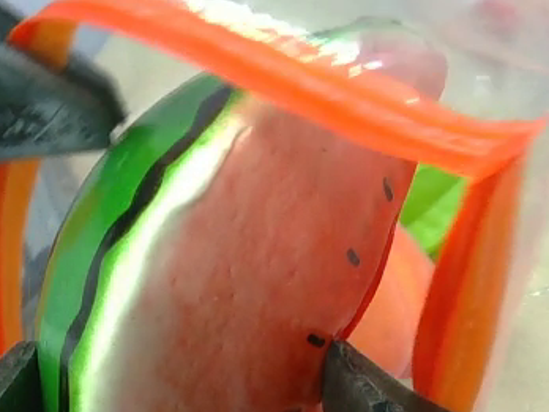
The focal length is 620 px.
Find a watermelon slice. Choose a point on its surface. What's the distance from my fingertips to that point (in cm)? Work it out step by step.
Where the fingertips would meet: pixel (185, 352), depth ≈ 15.0 cm
Watermelon slice: pixel (223, 242), depth ≈ 10.2 cm
Forward = object depth − fingertip depth = 10.2 − 15.0 = -4.8 cm
Right of the fingertips ≈ 0.6 cm
Down from the fingertips ≈ -2.3 cm
Total distance = √(forward² + right² + down²) = √((-4.8)² + 0.6² + (-2.3)²) = 5.4 cm
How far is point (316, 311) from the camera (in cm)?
11.4
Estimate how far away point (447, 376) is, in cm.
12.8
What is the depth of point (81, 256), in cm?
10.8
